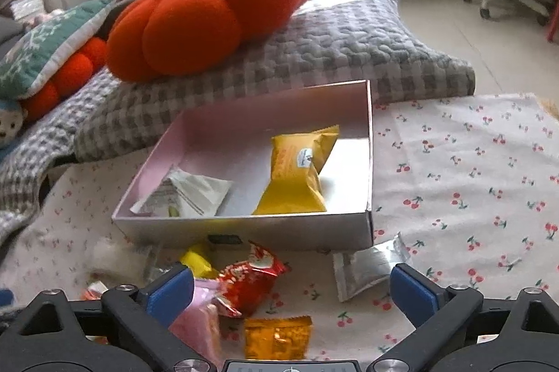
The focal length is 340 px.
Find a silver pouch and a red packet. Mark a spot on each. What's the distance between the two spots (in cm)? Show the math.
Silver pouch: pixel (365, 269), depth ≈ 23.5 cm
Red packet: pixel (251, 278), depth ≈ 23.8 cm
Difference across the image ≈ 8.2 cm
Depth difference = 23.8 - 23.5 = 0.3 cm
Distance = √(difference across the image² + depth difference²) = √(8.2² + 0.3²) = 8.2 cm
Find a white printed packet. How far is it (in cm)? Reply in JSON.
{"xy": [187, 194], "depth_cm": 32.1}
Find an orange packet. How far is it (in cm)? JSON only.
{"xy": [278, 337], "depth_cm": 21.5}
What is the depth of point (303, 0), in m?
0.462
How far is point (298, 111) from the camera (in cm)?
41.0
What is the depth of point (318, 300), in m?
0.244
